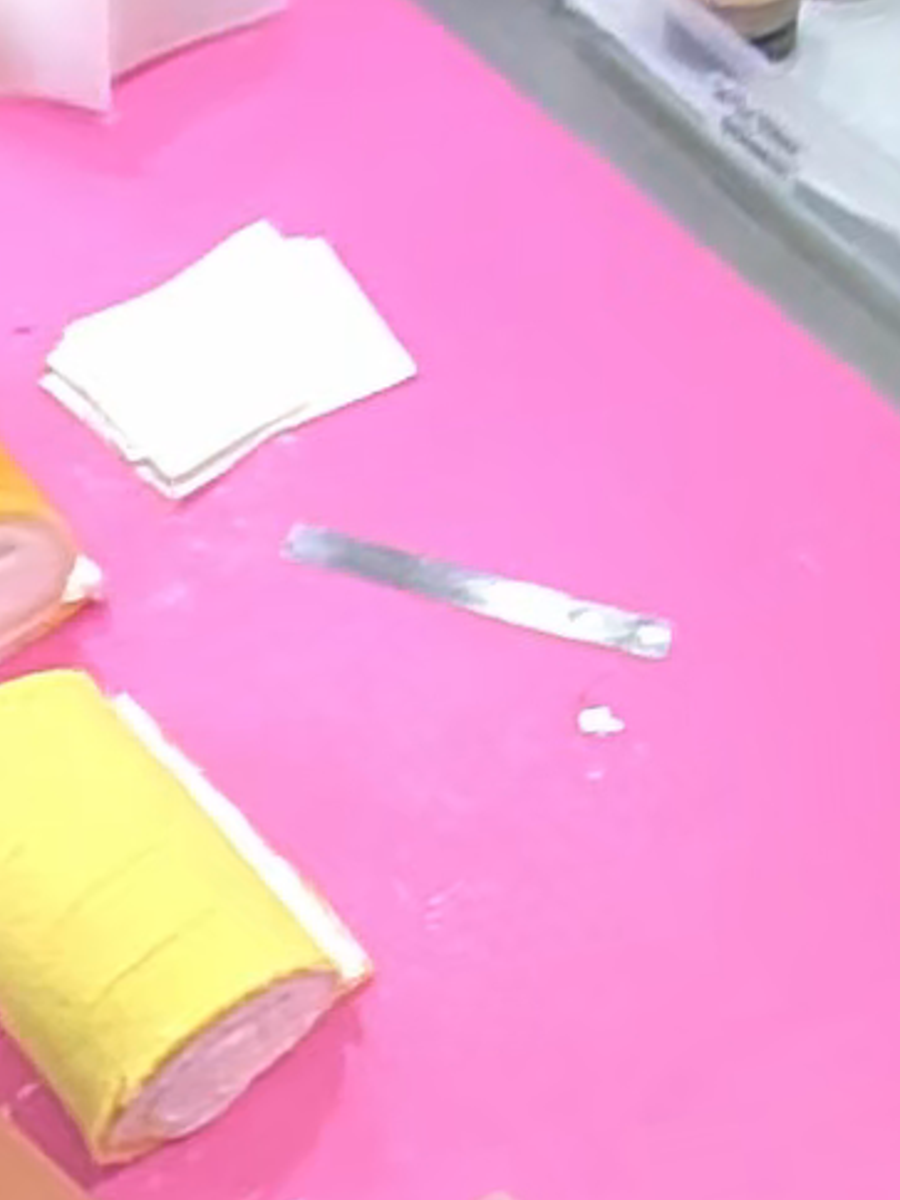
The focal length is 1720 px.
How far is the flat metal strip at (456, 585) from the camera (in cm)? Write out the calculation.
Opposite edges: (285, 544), (670, 645)
True size: about 16.8 cm
Apparent size = sqrt((670 - 285)^2 + (645 - 544)^2) = 398 px
Distance = focal length * true size / apparent size = 1720 * 16.8 / 398 = 72.6 cm
